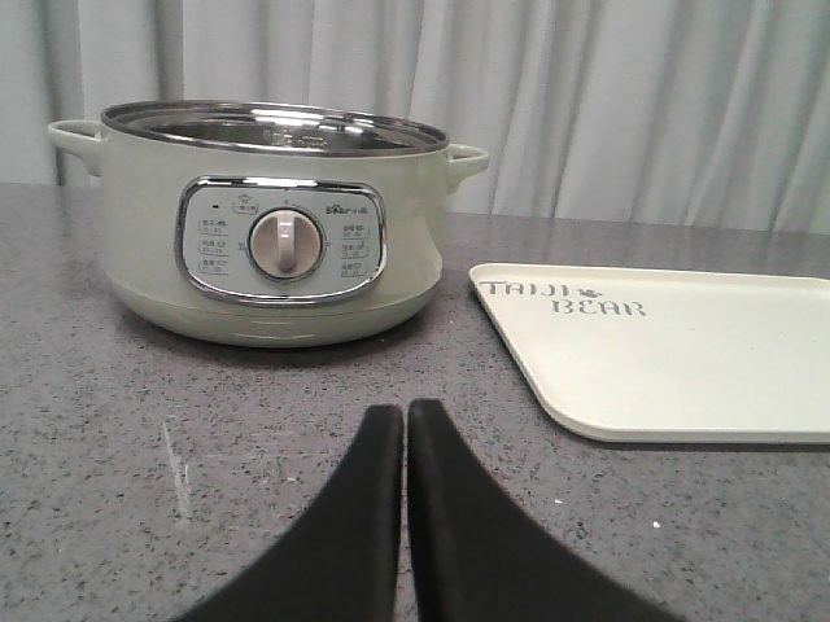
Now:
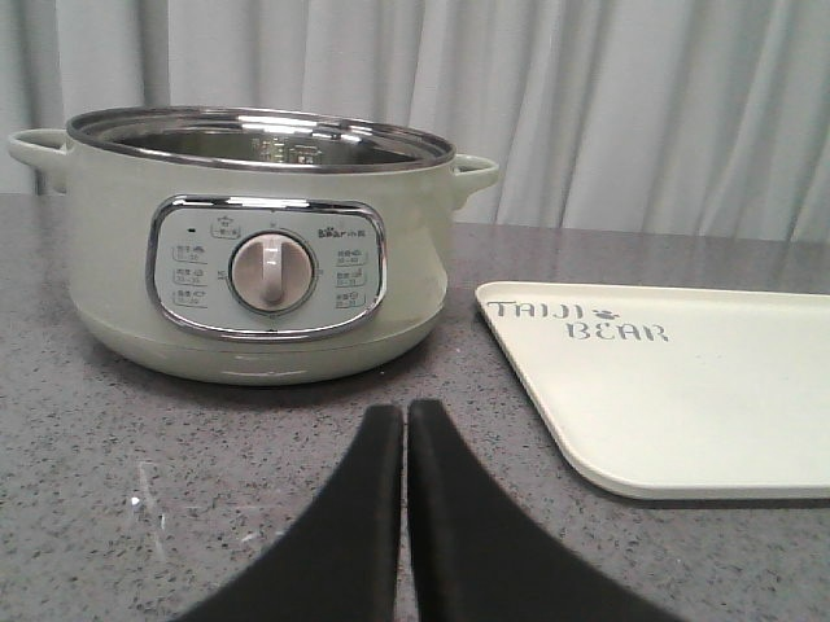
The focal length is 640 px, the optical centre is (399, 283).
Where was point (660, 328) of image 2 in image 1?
[639, 305]
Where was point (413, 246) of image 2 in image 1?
[410, 224]
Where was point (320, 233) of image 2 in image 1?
[328, 210]
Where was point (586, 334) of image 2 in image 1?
[570, 310]
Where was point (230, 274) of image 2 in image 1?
[248, 245]
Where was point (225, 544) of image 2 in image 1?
[247, 471]
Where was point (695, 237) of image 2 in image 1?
[681, 227]
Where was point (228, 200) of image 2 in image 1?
[246, 180]
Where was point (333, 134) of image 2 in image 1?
[338, 126]
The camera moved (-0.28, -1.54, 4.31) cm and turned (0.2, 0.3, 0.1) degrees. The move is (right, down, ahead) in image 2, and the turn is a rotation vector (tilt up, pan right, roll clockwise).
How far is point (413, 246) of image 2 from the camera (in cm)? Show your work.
Match in image 1: (410, 224)
Lens distortion: small
Corrected for the turn = (410, 224) rotated by (-0.2, -0.3, -0.1) degrees = (407, 226)
Shift in y = 226 - 246 = -20 px
Pixels from centre = 226 - 283 = -57 px
Depth = (focal length · move down - pixels from centre · move ahead) / shift = (640 · (-1.54) - (-57) · 4.31) / (-20) = (-985.6 - (-245.67)) / (-20) = -739.93 / (-20) = 37.0 cm
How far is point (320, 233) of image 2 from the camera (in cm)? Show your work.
Match in image 1: (328, 210)
Lens distortion: small
Corrected for the turn = (328, 210) rotated by (-0.2, -0.3, -0.1) degrees = (325, 212)
Shift in y = 212 - 233 = -21 px
Pixels from centre = 212 - 283 = -71 px
Depth = (focal length · move down - pixels from centre · move ahead) / shift = (640 · (-1.54) - (-71) · 4.31) / (-21) = (-985.6 - (-306.01)) / (-21) = -679.59 / (-21) = 32.4 cm
